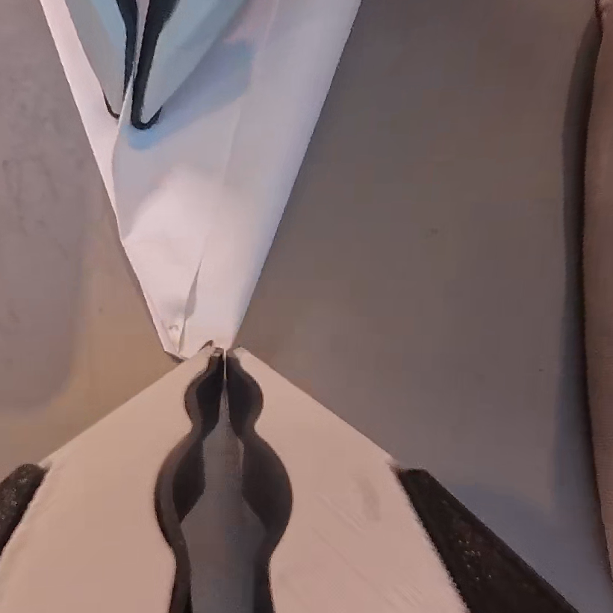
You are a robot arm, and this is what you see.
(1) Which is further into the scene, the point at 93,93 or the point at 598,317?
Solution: point at 598,317
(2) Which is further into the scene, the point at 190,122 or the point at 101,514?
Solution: point at 190,122
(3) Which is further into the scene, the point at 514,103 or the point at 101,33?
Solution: point at 514,103
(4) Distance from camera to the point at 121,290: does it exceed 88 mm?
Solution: yep
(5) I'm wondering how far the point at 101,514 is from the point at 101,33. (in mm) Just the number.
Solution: 118
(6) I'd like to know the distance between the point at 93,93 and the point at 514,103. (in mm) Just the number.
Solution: 147
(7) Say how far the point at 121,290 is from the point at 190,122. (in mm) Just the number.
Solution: 57
